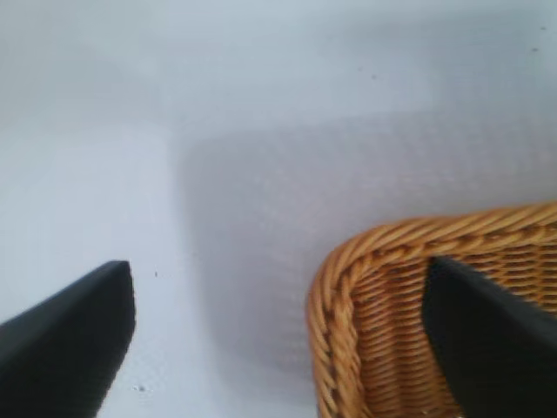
The real-world distance between pixel (195, 376) and pixel (392, 374) is approximately 0.124 metres.
Pixel (520, 55) is at a depth of 0.261 metres.
Pixel (392, 374) lies at roughly 0.275 metres from the camera.
